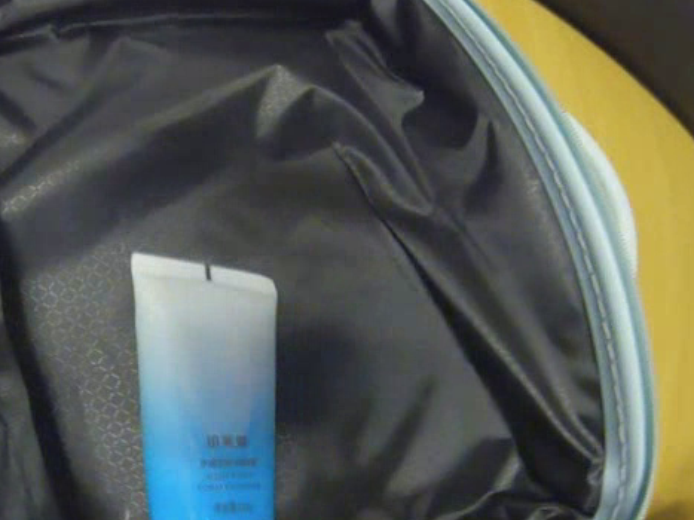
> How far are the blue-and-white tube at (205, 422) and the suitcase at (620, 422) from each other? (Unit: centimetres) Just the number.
13.6
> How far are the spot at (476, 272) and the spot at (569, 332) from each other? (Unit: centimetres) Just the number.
4.3
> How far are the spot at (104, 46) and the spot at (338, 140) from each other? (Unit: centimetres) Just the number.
10.4
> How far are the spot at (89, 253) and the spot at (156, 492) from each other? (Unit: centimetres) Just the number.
8.6
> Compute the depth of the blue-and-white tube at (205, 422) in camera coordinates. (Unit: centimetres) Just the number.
10.6
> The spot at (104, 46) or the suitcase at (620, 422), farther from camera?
spot at (104, 46)
